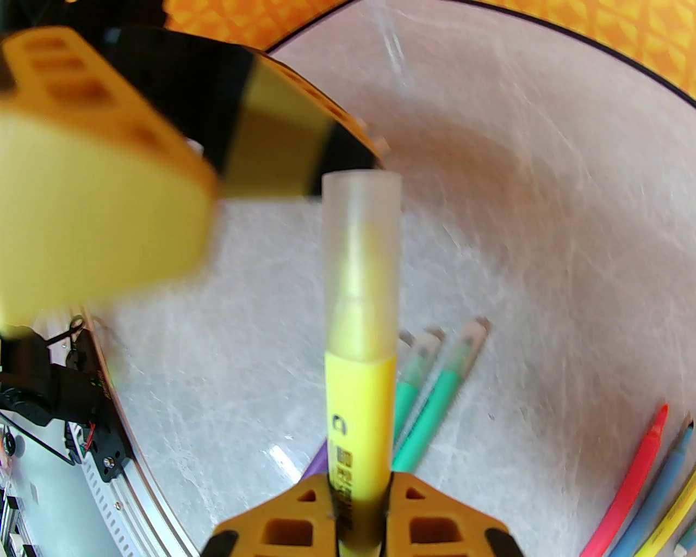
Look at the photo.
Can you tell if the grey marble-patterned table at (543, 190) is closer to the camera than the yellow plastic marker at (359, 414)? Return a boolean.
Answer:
False
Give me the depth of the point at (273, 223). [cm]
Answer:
About 32.9 centimeters.
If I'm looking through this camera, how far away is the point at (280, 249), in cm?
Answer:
About 31.5 centimeters.
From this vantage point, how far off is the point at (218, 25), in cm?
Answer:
About 42.8 centimeters.
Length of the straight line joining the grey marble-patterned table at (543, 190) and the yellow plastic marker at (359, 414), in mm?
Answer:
About 266 millimeters.
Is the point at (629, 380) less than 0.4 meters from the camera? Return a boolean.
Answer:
True
